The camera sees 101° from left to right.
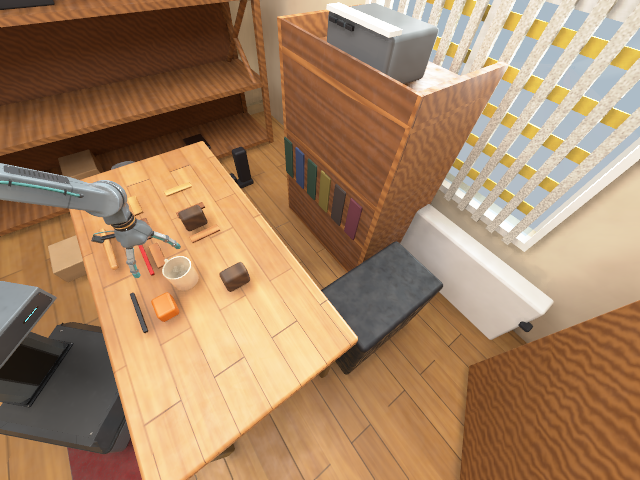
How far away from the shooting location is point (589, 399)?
786 millimetres

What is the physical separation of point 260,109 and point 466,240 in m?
2.647

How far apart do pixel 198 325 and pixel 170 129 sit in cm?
242.0

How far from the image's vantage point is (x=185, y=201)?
120.8 centimetres

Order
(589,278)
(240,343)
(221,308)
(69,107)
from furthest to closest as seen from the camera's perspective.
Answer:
(69,107), (589,278), (221,308), (240,343)

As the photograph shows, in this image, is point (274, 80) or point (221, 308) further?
point (274, 80)

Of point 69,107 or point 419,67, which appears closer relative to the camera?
point 419,67

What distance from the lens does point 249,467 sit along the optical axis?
4.003 ft

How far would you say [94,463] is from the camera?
1181mm

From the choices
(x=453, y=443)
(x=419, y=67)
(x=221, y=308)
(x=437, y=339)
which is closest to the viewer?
(x=221, y=308)

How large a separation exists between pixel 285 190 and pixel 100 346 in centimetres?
160.0

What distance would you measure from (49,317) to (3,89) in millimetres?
1586

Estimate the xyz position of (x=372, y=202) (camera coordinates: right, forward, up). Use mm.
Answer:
(249, 1242, 178)

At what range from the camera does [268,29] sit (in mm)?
2307

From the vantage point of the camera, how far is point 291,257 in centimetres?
106.1

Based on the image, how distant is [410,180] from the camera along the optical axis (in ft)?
3.890

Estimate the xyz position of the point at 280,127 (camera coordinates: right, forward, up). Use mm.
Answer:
(-434, 2880, 1236)

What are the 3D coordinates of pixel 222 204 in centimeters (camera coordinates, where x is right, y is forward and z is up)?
(-45.0, 120.9, 16.4)

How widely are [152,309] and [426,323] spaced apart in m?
1.500

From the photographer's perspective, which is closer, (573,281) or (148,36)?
(573,281)

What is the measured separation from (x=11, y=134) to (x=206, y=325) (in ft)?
6.440

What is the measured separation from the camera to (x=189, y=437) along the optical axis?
2.325 feet

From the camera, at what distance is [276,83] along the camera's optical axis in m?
2.613
